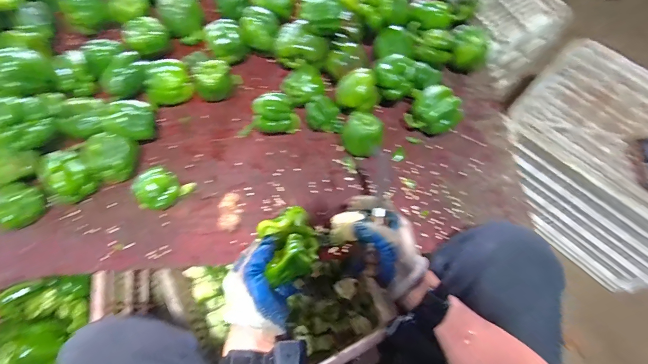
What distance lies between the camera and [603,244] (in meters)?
0.782

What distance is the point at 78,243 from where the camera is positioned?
21.76 inches

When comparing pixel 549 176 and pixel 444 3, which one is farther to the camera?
pixel 549 176

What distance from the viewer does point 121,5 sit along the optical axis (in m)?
0.657

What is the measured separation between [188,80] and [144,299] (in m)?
0.490

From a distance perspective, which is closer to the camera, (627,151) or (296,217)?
(296,217)

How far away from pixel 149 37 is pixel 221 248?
42.7 cm

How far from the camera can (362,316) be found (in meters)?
0.668

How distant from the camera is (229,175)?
0.608 m

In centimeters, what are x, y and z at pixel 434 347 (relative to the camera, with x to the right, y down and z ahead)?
(13.7, 20.6, 42.3)

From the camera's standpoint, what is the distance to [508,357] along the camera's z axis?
38.1 centimetres

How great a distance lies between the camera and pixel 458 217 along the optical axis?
598 mm

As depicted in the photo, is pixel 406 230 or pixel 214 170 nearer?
pixel 406 230

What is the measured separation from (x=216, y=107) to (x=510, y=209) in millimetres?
572

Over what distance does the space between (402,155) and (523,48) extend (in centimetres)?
50.7

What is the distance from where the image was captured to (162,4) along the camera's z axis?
0.657 metres

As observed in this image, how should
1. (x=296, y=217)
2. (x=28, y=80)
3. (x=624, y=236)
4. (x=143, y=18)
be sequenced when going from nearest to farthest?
(x=296, y=217) < (x=28, y=80) < (x=143, y=18) < (x=624, y=236)

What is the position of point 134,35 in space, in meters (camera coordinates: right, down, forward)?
(-0.360, -0.278, 0.626)

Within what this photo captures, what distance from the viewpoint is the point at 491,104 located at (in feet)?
2.246

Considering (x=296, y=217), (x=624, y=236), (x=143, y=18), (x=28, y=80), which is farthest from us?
(x=624, y=236)

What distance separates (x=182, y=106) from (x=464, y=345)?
59.8 centimetres

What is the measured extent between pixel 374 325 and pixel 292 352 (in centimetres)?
34.4

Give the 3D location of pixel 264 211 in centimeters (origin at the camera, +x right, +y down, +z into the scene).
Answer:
(-10.7, 5.3, 59.3)
